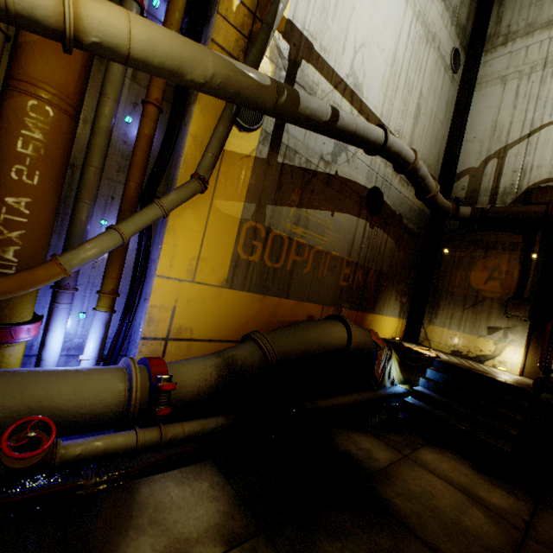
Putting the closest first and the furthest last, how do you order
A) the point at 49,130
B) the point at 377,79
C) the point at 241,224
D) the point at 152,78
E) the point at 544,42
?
the point at 49,130 < the point at 152,78 < the point at 241,224 < the point at 377,79 < the point at 544,42

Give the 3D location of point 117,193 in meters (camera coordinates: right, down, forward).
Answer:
(-2.56, -1.34, 4.44)

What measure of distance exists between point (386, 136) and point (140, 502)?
7160 millimetres

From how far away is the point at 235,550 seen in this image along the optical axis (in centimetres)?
238

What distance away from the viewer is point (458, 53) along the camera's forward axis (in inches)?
400

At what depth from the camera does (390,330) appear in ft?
32.5

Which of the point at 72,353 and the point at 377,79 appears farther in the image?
the point at 377,79

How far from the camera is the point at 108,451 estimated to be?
2871mm

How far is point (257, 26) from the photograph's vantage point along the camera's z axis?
16.7 feet

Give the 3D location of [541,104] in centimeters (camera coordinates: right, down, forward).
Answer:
(848, -552, 885)

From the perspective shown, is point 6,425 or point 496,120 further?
point 496,120

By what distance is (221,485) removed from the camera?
10.0 feet

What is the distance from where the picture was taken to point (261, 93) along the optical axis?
3.99 metres

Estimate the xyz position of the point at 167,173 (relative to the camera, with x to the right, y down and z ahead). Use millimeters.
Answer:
(-1927, -1821, 4875)

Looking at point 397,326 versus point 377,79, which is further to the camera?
point 397,326

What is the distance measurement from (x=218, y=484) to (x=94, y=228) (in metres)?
3.96

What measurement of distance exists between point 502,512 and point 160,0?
9.05m

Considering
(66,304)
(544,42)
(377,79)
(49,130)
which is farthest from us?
(544,42)

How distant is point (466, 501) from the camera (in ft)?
12.2

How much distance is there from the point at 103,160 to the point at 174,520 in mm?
4424

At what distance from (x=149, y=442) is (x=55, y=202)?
127 inches

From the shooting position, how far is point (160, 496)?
2.74 meters

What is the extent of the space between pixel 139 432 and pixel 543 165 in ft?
40.5
